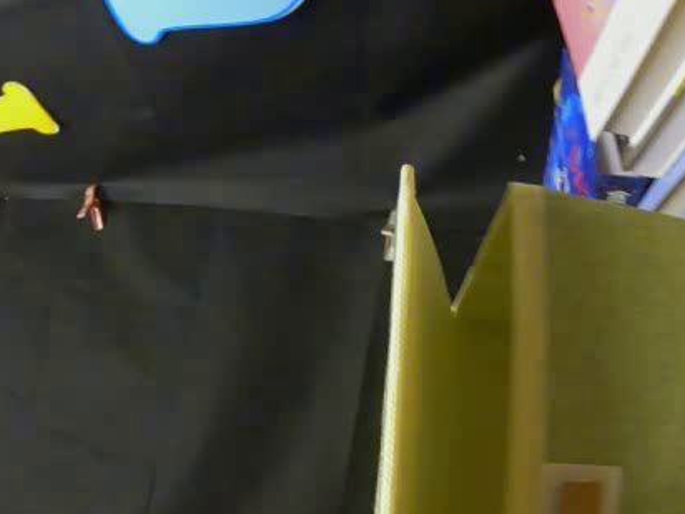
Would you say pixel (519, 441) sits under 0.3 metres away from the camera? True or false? true
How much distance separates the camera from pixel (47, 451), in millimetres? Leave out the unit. 1063
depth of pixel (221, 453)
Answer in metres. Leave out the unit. 0.994
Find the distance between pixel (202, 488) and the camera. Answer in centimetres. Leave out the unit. 97.1
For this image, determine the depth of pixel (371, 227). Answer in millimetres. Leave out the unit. 1117
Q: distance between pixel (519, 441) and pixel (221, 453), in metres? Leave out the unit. 0.966
